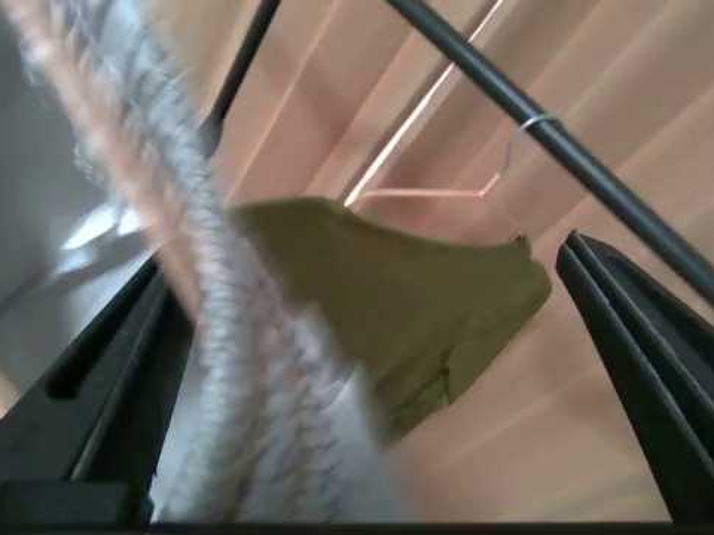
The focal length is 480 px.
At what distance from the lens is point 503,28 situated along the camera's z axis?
63.7cm

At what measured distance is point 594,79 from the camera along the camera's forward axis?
621 mm

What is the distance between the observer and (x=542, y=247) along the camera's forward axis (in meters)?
0.735

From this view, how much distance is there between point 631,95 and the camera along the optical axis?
0.604 metres

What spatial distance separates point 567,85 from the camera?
636 mm

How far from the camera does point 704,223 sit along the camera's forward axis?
0.627 meters

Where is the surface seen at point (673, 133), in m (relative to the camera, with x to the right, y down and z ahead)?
(0.385, -0.164, 0.589)

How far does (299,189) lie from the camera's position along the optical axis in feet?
3.045

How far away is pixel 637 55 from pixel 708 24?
0.072 metres

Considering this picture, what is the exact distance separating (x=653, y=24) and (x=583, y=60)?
0.262ft

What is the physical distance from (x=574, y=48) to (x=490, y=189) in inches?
8.72

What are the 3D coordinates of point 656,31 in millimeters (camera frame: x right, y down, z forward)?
(354, -279, 570)

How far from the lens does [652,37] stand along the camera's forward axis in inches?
22.59

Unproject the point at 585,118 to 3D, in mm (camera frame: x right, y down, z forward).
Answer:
(301, -197, 640)

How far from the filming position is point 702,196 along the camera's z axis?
0.617m
